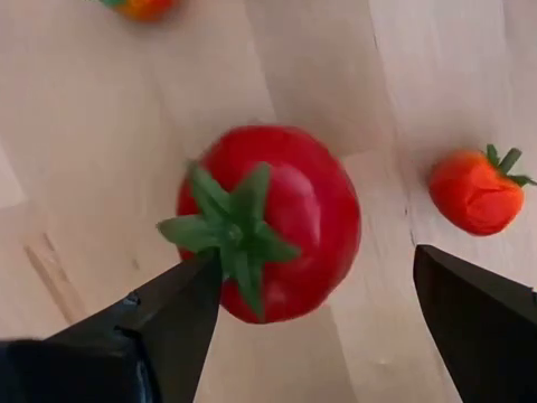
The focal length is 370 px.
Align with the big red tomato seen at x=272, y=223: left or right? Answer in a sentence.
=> In the photo, the big red tomato seen at x=272, y=223 is found to the left of the gripper.
